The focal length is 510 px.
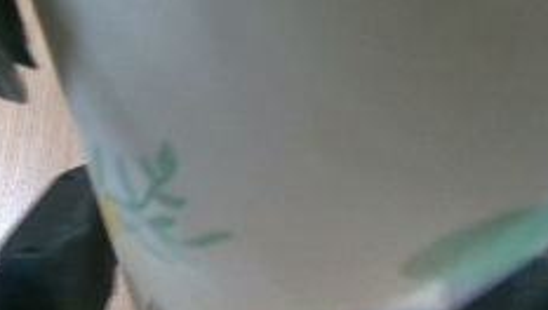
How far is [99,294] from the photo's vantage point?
79 mm

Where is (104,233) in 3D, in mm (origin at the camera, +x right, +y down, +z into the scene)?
(-28, 13, 80)

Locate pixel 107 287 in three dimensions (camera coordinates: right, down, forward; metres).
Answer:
(-0.028, 0.022, 0.082)

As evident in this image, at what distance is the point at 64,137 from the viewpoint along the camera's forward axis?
18.2cm

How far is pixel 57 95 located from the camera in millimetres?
191

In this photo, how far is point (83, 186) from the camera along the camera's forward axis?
87mm

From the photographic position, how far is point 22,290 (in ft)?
0.22

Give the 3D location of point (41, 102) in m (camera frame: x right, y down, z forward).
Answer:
(-0.090, -0.021, 0.189)

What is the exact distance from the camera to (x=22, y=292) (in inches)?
2.62

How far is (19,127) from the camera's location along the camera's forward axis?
183mm

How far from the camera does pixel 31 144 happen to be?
17.9 cm

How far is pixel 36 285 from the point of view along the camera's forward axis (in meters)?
0.07
